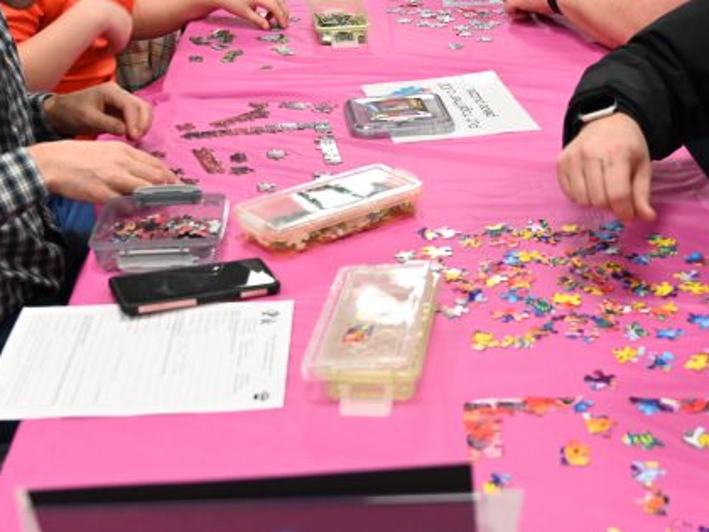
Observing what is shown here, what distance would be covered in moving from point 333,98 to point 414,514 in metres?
1.62

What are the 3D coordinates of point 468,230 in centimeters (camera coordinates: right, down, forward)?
(17, -5, 183)

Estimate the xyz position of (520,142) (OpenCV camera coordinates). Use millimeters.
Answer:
(287, -213, 2161)

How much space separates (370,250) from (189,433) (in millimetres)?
497

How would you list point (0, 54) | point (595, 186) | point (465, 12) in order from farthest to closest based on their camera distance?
point (465, 12) → point (0, 54) → point (595, 186)

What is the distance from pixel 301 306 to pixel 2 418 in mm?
405

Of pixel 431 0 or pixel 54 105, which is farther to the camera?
pixel 431 0

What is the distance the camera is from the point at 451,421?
137 centimetres

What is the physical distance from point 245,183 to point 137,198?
21 centimetres

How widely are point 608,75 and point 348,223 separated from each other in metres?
0.49

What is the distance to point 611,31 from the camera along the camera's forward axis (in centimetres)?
261

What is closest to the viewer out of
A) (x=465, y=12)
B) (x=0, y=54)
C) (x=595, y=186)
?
(x=595, y=186)

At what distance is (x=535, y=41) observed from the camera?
9.04 ft

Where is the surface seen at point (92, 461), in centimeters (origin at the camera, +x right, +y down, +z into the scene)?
(-27, 20, 134)

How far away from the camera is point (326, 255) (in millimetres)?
1786

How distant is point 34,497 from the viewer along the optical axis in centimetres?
88

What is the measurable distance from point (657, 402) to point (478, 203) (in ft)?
2.01

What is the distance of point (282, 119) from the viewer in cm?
231

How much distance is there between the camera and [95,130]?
7.61ft

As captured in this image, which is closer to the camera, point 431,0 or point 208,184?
point 208,184

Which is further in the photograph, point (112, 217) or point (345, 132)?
point (345, 132)

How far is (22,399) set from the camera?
4.77 feet

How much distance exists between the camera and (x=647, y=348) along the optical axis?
150 cm
